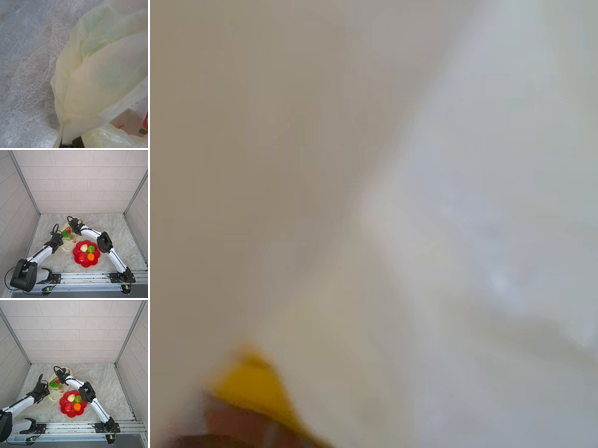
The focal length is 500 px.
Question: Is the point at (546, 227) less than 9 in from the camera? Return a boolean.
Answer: True

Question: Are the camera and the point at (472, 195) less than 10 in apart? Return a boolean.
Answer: True

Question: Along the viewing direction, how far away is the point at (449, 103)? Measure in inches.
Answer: Estimated at 6.9 in.

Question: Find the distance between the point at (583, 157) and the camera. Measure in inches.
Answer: About 7.2 in from the camera.

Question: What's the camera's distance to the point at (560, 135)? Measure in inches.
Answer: About 7.2 in from the camera.

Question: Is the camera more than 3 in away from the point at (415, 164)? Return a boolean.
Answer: True

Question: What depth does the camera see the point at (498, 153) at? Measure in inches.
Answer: Close to 6.9 in.

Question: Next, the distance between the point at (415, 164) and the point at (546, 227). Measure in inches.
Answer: My estimate is 1.7 in.

